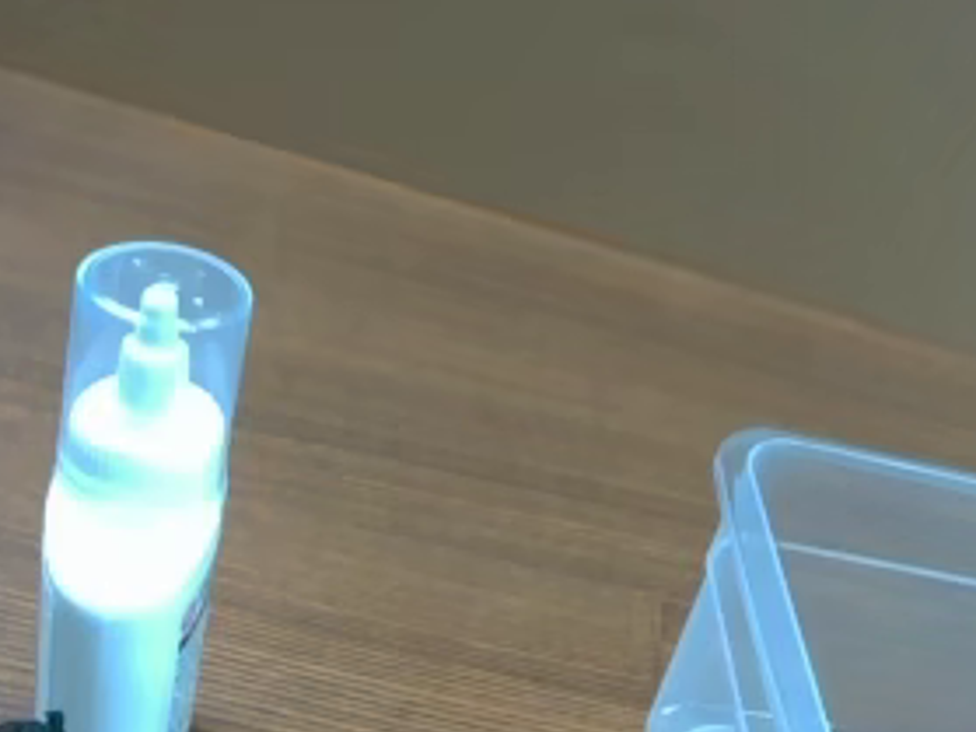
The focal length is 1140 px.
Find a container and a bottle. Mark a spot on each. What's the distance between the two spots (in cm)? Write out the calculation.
Container: pixel (960, 642), depth ≈ 34.6 cm
Bottle: pixel (159, 309), depth ≈ 19.8 cm
Gap across the image ≈ 20.5 cm
Depth gap = 34.6 - 19.8 = 14.8 cm
Straight-line distance = √(gap across the image² + depth gap²) = √(20.5² + 14.8²) = 25.3 cm
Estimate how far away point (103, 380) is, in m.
0.201
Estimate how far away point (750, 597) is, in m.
0.246
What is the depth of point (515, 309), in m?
0.523
